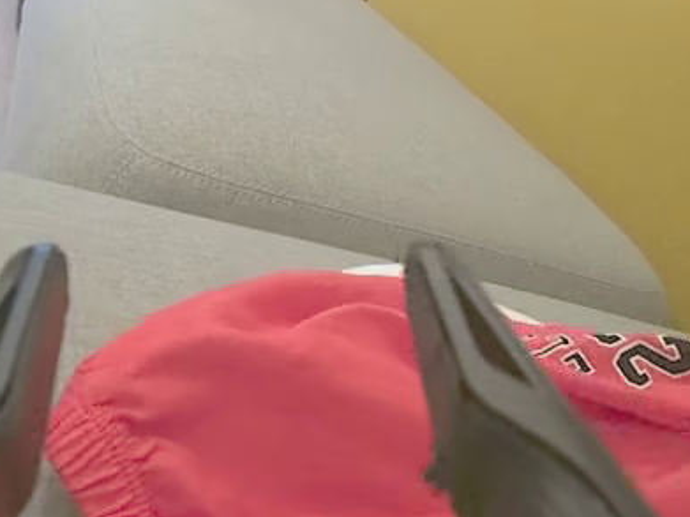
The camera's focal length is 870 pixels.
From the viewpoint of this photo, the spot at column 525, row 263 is seventy-two centimetres away.
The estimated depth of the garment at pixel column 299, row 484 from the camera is twenty-three centimetres.
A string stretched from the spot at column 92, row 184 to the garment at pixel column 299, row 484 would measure forty-one centimetres.
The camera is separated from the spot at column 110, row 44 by seventy-four centimetres.
